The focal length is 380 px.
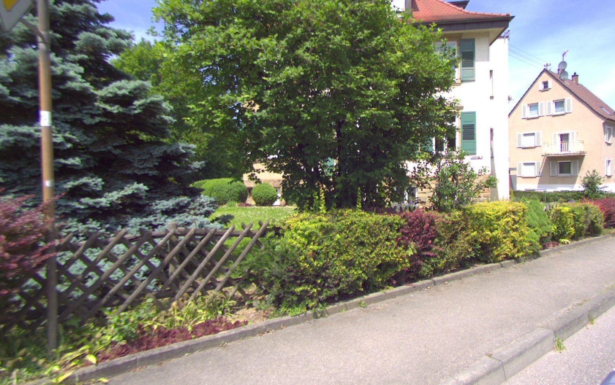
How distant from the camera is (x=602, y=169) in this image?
3078 cm

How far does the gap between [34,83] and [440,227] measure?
200 inches

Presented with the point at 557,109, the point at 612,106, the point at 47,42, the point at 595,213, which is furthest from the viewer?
the point at 612,106

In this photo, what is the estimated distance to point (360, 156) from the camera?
209 inches

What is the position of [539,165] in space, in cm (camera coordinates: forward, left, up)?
(3455, -2181, 242)

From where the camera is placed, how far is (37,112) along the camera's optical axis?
14.3ft

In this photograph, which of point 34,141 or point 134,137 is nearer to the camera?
point 34,141

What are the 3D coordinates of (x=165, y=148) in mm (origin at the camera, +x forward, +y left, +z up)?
(4846, 1795, 545)

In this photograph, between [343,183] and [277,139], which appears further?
[343,183]

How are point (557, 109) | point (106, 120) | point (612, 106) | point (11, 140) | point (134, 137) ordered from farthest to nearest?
1. point (612, 106)
2. point (557, 109)
3. point (134, 137)
4. point (106, 120)
5. point (11, 140)

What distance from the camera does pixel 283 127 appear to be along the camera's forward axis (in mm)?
4064

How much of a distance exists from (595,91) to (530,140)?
1123 cm

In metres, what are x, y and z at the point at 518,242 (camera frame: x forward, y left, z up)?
(6.25, -3.57, -0.80)

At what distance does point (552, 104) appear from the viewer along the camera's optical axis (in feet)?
110

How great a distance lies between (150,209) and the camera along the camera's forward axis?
4845mm

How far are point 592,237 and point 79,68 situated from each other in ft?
35.1

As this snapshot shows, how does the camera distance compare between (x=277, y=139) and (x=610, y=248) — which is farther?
(x=610, y=248)

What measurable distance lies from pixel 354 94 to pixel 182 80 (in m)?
2.21

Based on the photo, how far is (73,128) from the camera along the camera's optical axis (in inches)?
174

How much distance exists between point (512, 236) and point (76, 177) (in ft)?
20.6

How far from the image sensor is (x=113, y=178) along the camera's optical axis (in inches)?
195

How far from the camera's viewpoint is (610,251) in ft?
24.3

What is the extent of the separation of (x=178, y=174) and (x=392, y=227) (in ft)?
9.95
